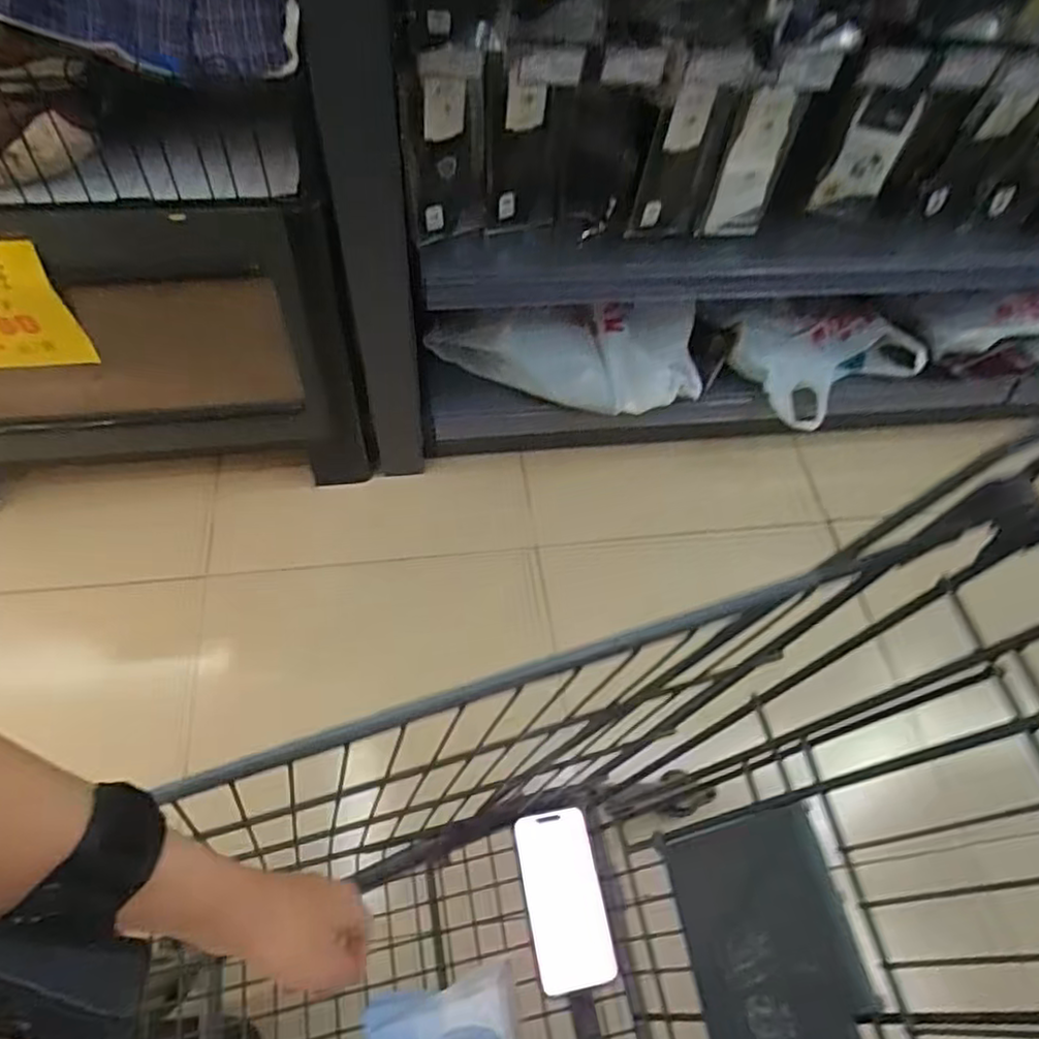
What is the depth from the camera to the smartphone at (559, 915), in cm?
63.5
